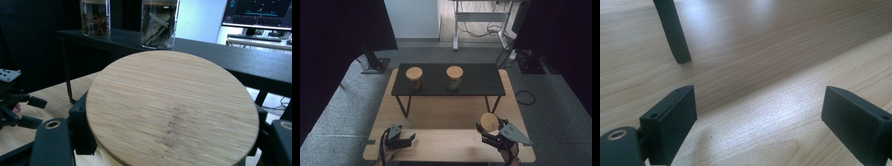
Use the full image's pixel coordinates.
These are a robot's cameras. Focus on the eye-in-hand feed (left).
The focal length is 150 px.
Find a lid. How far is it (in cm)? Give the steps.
Pixel: (172, 106)
Opposite edges: (86, 108), (255, 108)
Span in pixels = 255 - 86 = 169 px
Real span ~ 7.6 cm
Distance = focal length * real span / span in pixels = 150 * 7.6 / 169 = 6.7 cm
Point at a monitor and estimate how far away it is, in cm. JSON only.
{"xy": [258, 12], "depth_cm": 146.6}
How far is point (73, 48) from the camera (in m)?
1.331
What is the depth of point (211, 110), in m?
0.066
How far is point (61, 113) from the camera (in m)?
0.426
